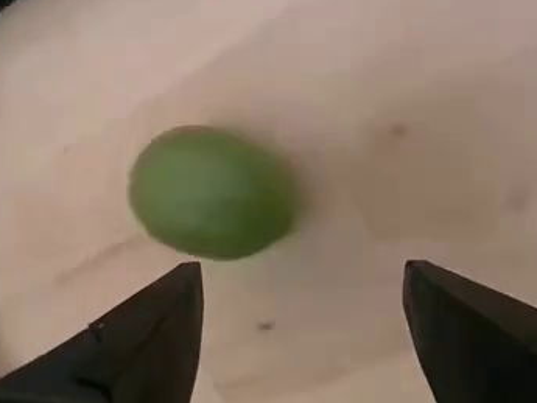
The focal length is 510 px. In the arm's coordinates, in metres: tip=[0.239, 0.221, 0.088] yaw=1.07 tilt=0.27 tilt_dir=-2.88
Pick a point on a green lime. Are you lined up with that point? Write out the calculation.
Green lime: at (214, 192)
Spot straight below the gripper: (325, 217)
Offset right in the picture ~ -0.033 m
Offset up in the picture ~ 0.015 m
Picture right, in the arm's axes = (cos(yaw), sin(yaw)) = (cos(1.07), sin(1.07)) = (0.480, 0.877)
Picture up, in the arm's axes = (-sin(yaw), cos(yaw)) = (-0.877, 0.480)
Move = offset right * picture right + offset up * picture up = -0.033 * (0.480, 0.877) + 0.015 * (-0.877, 0.480) = (-0.029, -0.022) m
Target = tip + move = (0.239, 0.221) + (-0.029, -0.022) = (0.210, 0.199) m
Distance to move = sqrt((-0.029)**2 + (-0.022)**2) = 0.036 m
Lined up (within 0.02 m)? 0.036 >= 0.02, so no
